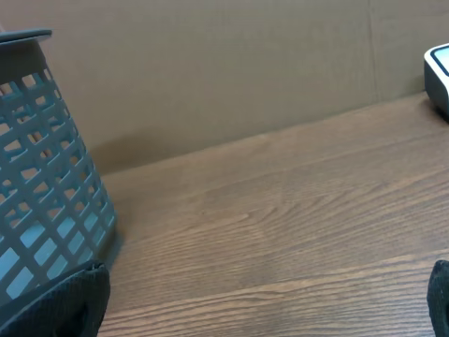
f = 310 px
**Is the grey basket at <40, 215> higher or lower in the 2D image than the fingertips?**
higher

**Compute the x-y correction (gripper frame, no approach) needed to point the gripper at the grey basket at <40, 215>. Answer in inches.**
8.5 in left and 3.7 in down

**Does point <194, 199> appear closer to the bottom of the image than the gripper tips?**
no

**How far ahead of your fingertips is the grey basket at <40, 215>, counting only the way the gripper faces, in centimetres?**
16.8 cm

